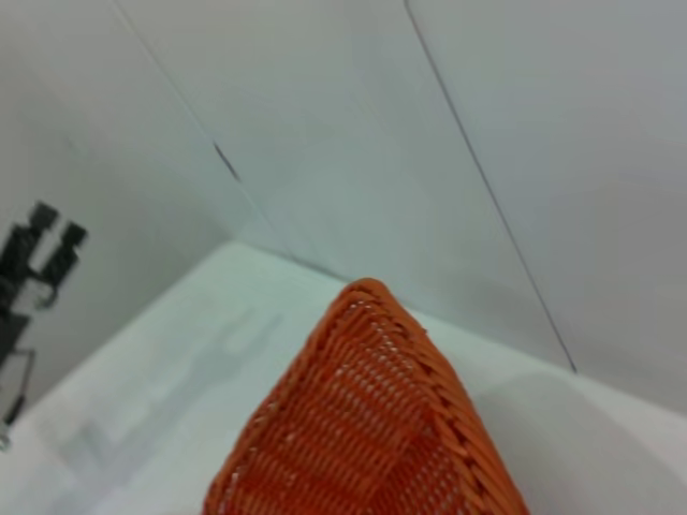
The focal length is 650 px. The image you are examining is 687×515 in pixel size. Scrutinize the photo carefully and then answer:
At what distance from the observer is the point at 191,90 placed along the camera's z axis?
1.997ft

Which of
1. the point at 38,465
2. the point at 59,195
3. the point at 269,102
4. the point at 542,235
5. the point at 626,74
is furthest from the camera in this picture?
the point at 59,195

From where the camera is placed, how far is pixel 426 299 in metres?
0.550

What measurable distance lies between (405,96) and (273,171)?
0.249 metres

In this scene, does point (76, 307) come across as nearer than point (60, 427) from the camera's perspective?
No

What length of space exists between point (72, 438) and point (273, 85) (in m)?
0.482

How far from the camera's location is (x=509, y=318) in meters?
0.466

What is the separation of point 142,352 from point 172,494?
261mm

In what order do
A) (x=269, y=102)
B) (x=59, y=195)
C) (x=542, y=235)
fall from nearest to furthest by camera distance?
(x=542, y=235) → (x=269, y=102) → (x=59, y=195)

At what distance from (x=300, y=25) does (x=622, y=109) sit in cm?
21.1

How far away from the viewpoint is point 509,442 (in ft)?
1.456

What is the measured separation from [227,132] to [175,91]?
0.244 ft

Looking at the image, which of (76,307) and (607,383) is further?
(76,307)

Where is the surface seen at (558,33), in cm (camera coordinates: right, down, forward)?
(8.5, -9.2, 26.7)

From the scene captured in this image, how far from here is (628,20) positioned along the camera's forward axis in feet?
0.791

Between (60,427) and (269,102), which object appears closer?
(269,102)

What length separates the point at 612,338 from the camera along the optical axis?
1.275ft

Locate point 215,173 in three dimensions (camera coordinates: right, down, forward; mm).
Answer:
(-150, -95, 722)

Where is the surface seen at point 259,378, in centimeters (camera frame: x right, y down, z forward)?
(-9.0, 11.7, 63.7)

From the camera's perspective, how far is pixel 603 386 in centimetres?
43.5

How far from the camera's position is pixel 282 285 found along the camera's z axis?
2.470 ft

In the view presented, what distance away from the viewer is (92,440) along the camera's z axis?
70.6 cm

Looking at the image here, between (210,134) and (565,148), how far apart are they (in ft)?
1.391
